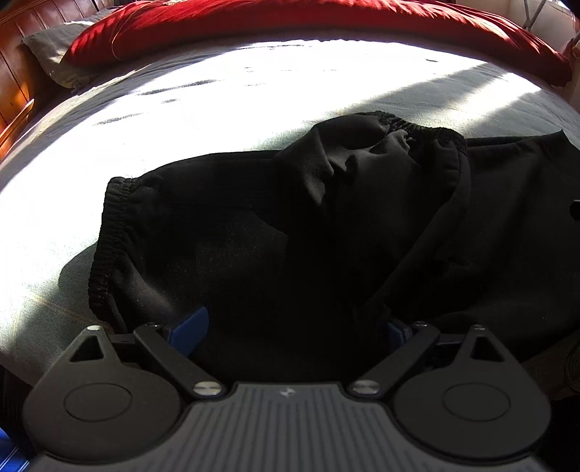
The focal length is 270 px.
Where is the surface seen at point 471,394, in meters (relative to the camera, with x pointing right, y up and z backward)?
(0.047, -0.038, -0.050)

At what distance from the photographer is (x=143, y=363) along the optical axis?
83mm

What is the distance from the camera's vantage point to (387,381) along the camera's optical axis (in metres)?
0.064

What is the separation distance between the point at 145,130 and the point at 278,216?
9.95 inches

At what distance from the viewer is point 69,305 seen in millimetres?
163

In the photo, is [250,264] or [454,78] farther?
[454,78]

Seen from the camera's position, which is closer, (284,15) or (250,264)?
(250,264)

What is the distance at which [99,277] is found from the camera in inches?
5.53

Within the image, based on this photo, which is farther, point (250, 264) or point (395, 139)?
point (395, 139)

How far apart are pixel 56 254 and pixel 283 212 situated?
225 millimetres

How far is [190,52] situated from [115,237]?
571mm

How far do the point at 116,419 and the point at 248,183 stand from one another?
6.36 inches

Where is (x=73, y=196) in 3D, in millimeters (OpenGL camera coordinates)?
(-248, 56, -236)

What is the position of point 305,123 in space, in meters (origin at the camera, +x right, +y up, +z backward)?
(0.017, 0.126, -0.261)

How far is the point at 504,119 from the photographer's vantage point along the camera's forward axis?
0.267m

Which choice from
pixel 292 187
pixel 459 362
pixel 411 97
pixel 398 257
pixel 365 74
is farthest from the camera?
pixel 365 74

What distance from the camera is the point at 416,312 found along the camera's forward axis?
12.9 centimetres

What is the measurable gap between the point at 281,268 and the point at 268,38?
1.929ft

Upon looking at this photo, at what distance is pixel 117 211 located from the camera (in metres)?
0.162

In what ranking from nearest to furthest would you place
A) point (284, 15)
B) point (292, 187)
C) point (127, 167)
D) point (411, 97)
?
point (292, 187), point (127, 167), point (411, 97), point (284, 15)

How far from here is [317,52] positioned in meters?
0.401

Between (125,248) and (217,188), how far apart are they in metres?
0.077

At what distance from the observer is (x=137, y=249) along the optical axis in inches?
6.25
